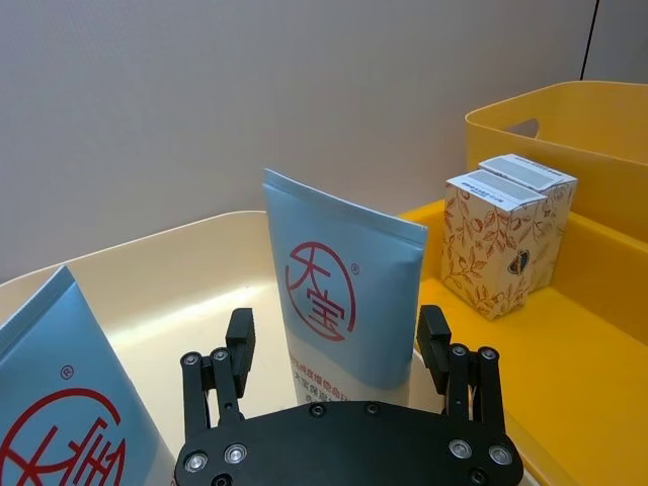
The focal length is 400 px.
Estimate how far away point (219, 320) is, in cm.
35.5
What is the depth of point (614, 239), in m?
0.272
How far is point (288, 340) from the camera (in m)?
0.188
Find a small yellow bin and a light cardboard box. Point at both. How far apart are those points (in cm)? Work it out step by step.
Small yellow bin: pixel (590, 137), depth ≈ 46.1 cm
Light cardboard box: pixel (489, 243), depth ≈ 28.2 cm
Offset across the image ≈ 23.2 cm
Depth offset = 46.1 − 28.2 = 17.9 cm
Total distance = √(offset across the image² + depth offset²) = √(23.2² + 17.9²) = 29.3 cm
